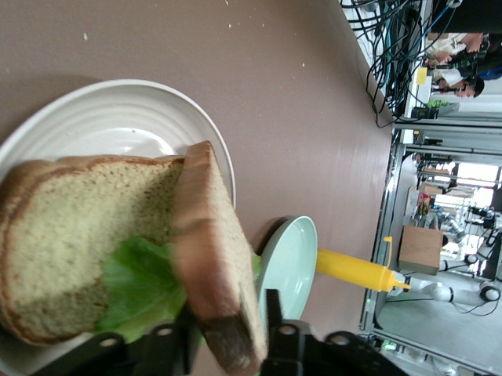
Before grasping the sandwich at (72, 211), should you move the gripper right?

Nope

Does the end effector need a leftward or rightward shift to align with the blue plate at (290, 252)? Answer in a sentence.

Relative to the end effector, the blue plate at (290, 252) falls on the right.

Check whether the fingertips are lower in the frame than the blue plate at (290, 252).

Yep.

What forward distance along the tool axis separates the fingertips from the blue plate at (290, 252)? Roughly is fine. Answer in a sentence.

The forward offset of the blue plate at (290, 252) from the gripper's fingertips along the gripper's pointing direction is 0.32 m.

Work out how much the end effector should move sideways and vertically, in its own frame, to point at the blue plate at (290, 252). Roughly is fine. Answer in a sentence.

To center the blue plate at (290, 252) on the tool axis, the gripper moves 0.07 m right and 0.06 m down.

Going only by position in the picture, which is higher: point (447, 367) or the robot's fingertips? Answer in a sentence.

In the picture, the robot's fingertips appear higher than point (447, 367).

